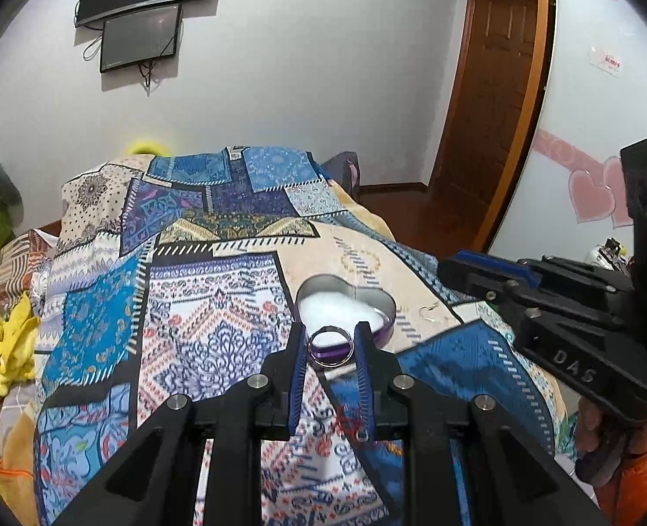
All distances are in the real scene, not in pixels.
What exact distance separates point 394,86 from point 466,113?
591 mm

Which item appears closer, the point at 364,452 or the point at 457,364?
the point at 364,452

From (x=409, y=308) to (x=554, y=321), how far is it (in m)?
0.223

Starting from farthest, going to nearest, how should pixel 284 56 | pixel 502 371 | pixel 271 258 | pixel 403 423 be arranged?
1. pixel 284 56
2. pixel 271 258
3. pixel 502 371
4. pixel 403 423

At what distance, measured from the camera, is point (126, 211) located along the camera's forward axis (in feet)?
1.489

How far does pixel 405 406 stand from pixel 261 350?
19.8cm

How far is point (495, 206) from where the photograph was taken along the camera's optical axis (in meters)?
1.009

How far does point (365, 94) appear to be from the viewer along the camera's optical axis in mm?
1460

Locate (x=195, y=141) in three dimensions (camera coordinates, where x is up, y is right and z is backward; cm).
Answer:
(64.4, -68.2, -120.4)

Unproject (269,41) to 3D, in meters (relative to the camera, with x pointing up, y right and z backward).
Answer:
(1.142, -0.291, -1.020)

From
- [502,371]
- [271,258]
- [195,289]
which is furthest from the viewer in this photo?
[271,258]

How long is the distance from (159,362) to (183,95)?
1354mm

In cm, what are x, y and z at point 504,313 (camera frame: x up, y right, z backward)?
(-2.4, 8.4, -10.3)

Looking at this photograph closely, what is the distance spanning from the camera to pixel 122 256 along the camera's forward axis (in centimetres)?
39.3

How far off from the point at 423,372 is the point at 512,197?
1.112m

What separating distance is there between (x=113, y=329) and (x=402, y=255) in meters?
0.394

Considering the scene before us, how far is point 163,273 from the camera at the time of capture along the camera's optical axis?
0.959 feet

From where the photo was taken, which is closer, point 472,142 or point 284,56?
point 284,56

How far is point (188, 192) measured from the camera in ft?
2.045

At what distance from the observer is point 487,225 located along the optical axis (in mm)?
1076

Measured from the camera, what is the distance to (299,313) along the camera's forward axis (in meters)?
0.266

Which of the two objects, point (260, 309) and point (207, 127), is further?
point (207, 127)

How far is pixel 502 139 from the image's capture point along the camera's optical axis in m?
1.361
